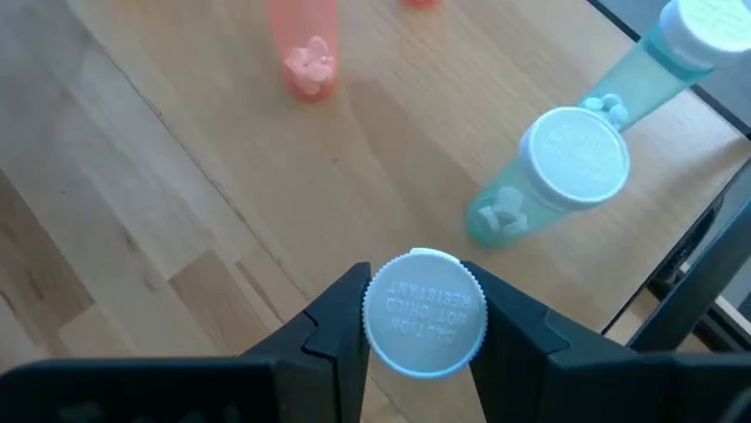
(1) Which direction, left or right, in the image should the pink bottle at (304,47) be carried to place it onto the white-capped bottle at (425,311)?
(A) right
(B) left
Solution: A
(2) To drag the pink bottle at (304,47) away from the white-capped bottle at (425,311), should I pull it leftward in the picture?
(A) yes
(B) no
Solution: A
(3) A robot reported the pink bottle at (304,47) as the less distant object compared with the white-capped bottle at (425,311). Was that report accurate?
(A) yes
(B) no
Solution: B
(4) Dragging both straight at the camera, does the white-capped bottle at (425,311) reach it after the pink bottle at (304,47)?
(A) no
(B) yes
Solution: A
